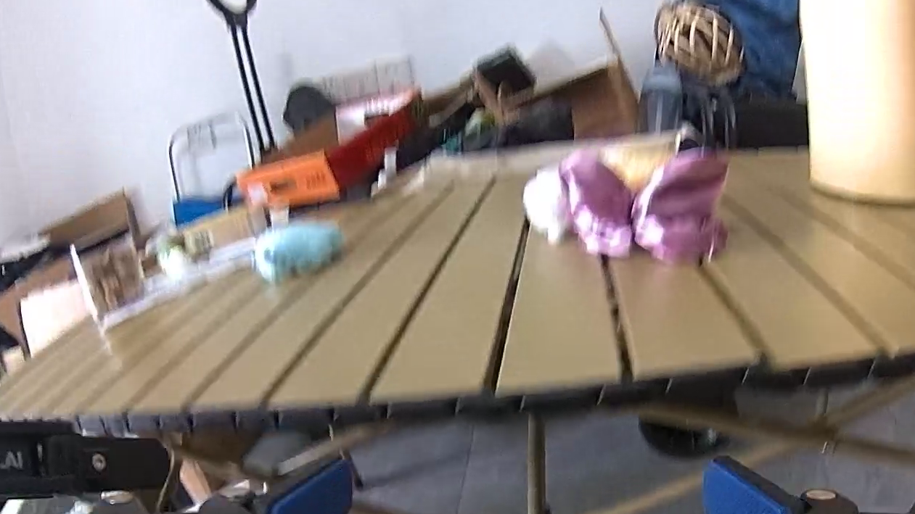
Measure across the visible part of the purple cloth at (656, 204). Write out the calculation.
Physical size ~ 9.6 cm
Endpoints: (569, 206), (715, 204)
Apparent size = sqrt((715 - 569)**2 + (206 - 204)**2) = 146 px
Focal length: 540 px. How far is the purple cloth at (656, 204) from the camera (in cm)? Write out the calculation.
Distance from the camera = focal length * physical size / apparent size = 540 * 9.6 / 146 = 35.5 cm
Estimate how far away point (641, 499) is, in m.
0.371
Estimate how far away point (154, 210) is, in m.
1.329
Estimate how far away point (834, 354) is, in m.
0.209
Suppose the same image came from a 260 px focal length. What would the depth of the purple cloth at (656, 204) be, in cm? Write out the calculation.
Distance from the camera = focal length * physical size / apparent size = 260 * 9.6 / 146 = 17.1 cm
